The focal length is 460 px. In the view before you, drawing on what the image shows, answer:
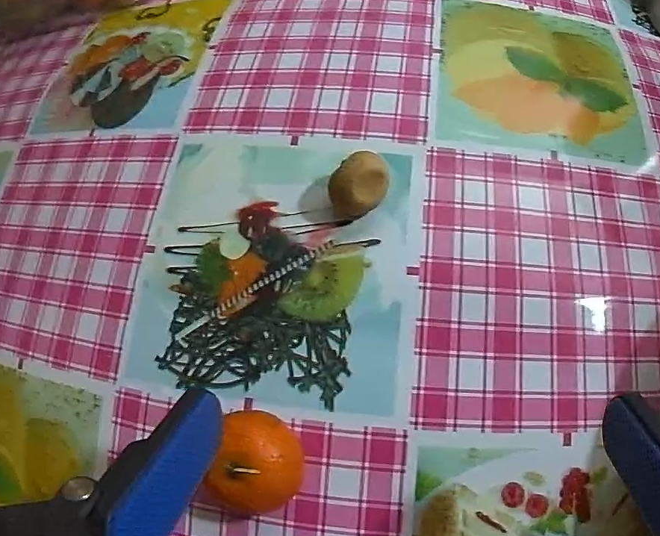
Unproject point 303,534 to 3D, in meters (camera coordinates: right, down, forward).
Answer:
(-0.014, 0.102, 0.156)

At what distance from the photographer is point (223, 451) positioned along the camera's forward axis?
14.3 centimetres

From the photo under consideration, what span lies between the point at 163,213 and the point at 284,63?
0.345 feet

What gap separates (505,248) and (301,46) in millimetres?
160

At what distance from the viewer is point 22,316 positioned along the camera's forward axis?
0.202m

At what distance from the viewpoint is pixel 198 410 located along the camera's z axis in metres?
0.109

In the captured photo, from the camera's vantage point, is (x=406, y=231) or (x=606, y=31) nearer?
(x=406, y=231)

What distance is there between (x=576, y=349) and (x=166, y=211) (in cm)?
19.6

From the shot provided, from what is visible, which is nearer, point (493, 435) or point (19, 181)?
point (493, 435)

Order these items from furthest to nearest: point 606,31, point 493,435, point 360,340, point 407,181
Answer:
point 606,31
point 407,181
point 360,340
point 493,435

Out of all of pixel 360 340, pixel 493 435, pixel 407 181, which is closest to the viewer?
pixel 493 435

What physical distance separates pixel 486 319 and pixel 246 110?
0.158 metres

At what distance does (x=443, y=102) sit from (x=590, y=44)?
0.115 m

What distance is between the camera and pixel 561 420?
0.158 m

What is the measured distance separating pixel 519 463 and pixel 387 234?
11.0cm

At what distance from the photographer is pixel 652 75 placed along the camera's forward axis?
0.215 metres

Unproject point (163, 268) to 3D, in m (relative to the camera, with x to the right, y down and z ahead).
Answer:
(-0.077, 0.000, 0.202)

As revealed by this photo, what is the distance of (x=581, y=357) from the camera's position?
0.546ft

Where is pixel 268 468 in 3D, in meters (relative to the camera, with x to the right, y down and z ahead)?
(-0.022, 0.065, 0.140)

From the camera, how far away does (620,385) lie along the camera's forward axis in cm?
15.9

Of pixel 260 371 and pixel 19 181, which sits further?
pixel 19 181

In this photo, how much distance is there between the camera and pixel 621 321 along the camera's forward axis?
0.553ft

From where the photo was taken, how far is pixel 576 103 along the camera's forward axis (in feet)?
0.689
